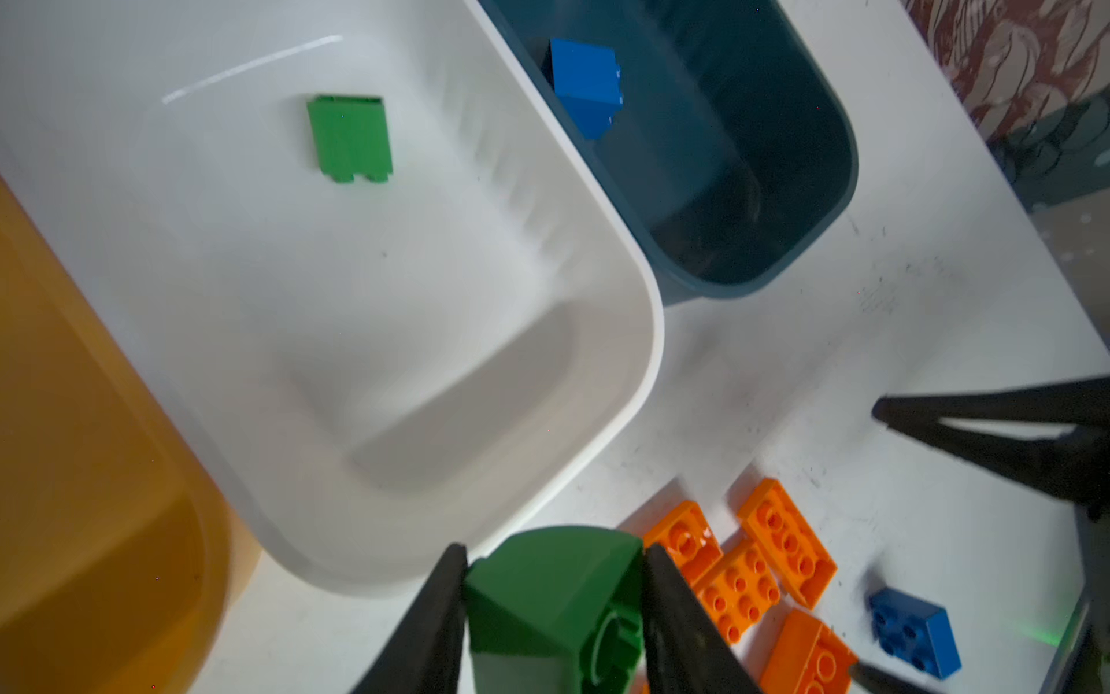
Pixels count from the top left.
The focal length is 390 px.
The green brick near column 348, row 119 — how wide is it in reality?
1.3in

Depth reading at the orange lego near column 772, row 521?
9.2in

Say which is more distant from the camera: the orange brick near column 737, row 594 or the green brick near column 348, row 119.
the orange brick

